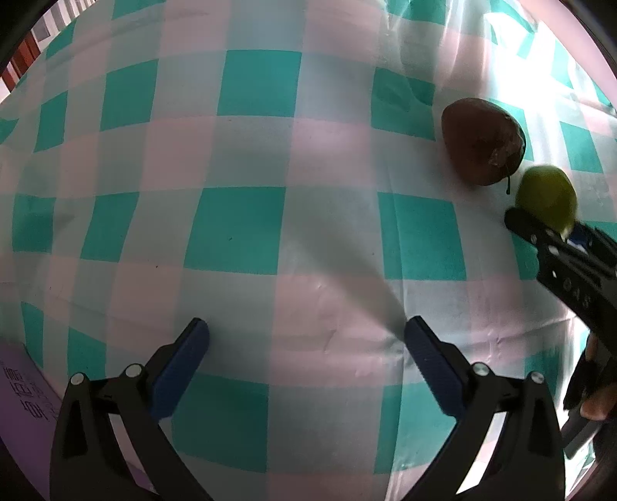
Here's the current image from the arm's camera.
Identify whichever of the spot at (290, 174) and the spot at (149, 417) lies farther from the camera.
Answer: spot at (290, 174)
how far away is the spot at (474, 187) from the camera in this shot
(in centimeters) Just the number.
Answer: 14.2
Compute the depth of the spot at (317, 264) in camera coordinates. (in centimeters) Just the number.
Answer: 12.3
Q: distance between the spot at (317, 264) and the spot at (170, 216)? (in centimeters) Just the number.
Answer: 9.8
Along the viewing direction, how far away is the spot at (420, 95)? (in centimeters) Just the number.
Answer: 14.4
